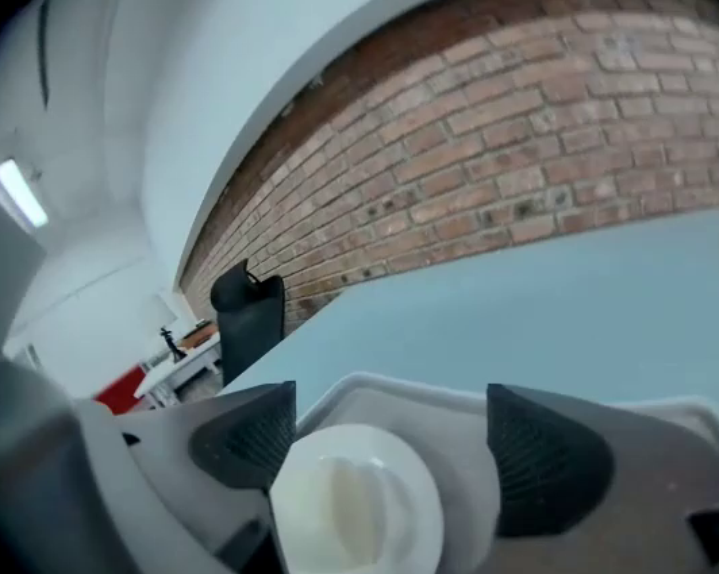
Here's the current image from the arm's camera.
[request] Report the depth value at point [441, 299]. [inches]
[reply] 15.3 in.
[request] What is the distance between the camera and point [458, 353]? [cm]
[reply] 23.0 cm.
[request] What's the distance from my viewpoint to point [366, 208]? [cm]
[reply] 65.2 cm.
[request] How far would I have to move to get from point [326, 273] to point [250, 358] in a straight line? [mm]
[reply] 493 mm.
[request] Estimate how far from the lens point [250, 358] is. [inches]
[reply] 31.9 in.
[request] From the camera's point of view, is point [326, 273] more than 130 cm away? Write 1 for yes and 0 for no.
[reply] 0
